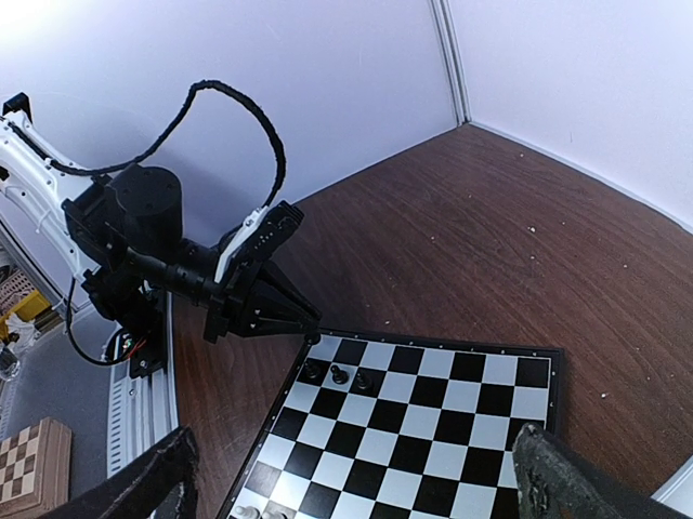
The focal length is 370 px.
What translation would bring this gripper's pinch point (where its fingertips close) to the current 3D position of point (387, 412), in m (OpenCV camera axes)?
(0.031, 0.090, 0.228)

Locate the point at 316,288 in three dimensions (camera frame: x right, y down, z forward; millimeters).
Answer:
(-48, 43, 502)

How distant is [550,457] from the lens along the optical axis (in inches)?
2.82

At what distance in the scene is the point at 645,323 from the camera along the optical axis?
0.990ft

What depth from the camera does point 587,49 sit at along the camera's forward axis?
1.353 feet

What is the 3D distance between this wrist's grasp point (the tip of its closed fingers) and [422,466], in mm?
224

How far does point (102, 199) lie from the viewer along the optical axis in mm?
313

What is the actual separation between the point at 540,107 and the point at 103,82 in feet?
2.569

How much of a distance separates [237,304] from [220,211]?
44.1 centimetres

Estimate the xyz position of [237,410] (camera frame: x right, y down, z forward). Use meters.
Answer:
(-0.131, 0.177, 0.384)

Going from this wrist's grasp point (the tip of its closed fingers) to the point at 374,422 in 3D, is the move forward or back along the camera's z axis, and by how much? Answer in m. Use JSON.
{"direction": "forward", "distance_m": 0.224}

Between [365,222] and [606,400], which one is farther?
[365,222]

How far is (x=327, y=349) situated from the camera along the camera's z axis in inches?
15.65

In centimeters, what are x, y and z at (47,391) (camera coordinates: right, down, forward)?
(-57.4, 25.5, 49.3)

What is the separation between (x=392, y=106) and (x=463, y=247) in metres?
0.406

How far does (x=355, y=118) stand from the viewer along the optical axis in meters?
0.718

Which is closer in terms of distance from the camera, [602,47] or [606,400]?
[606,400]

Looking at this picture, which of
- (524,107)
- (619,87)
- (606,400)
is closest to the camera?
(606,400)

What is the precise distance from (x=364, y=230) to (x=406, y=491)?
0.390 m

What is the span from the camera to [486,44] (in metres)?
0.611

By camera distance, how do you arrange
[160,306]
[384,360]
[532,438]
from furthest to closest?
[160,306], [384,360], [532,438]

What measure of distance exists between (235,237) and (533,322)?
312 millimetres

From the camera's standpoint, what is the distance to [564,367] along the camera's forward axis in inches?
12.15

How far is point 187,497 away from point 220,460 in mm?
315

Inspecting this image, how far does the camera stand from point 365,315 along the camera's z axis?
1.449 ft

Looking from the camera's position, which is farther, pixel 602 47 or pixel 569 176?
pixel 569 176

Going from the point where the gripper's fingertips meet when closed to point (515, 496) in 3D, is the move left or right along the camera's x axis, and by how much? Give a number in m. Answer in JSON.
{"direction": "right", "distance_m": 0.127}
